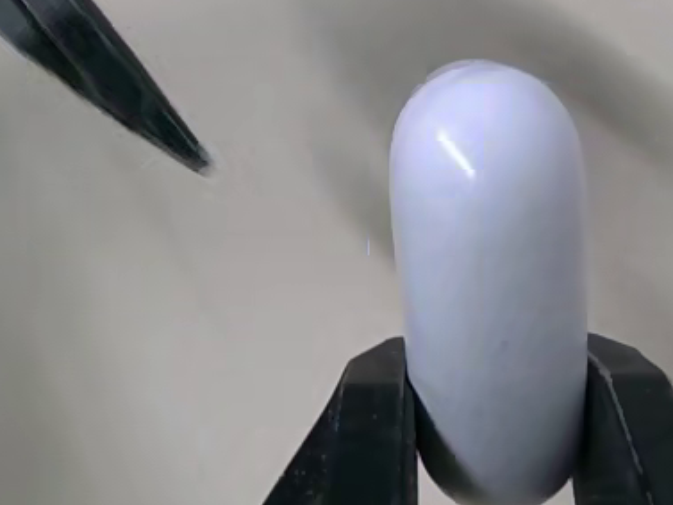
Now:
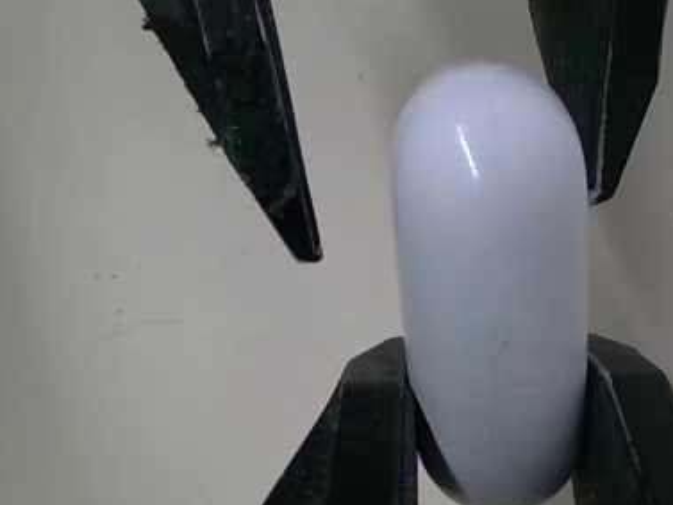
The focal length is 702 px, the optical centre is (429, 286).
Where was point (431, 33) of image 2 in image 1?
[371, 172]
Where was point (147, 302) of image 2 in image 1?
[201, 439]
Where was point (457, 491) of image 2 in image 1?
on the gripper
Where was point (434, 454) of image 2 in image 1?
on the gripper
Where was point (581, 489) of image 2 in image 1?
on the gripper
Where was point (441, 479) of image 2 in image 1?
on the gripper
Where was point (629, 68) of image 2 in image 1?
moved
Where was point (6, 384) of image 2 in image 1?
out of view
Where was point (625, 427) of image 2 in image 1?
on the gripper
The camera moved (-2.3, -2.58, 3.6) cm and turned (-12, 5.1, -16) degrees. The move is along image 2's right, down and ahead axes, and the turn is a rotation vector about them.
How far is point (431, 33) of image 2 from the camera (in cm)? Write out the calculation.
In image 1: (371, 172)
Lens distortion: small
Without the rotation = (371, 172) rotated by (12, -5.1, 16) degrees = (360, -9)
Shift in x = 360 − 431 = -71 px
Pixels from centre = 360 − 429 = -69 px
Depth = (focal length × move right − pixels from centre × move ahead) / shift = (702 × (-2.3) − (-69) × 3.6) / (-71) = (-1614.6 − (-248.4)) / (-71) = -1366.2 / (-71) = 19.2 cm
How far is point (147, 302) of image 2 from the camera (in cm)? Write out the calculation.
In image 1: (201, 439)
Lens distortion: small
Without the rotation = (201, 439) rotated by (12, -5.1, 16) degrees = (120, 216)
Shift in y = 216 − 302 = -86 px
Pixels from centre = 216 − 286 = -70 px
Depth = (focal length × move down − pixels from centre × move ahead) / shift = (702 × (-2.58) − (-70) × 3.6) / (-86) = (-1811.16 − (-252)) / (-86) = -1559.16 / (-86) = 18.1 cm
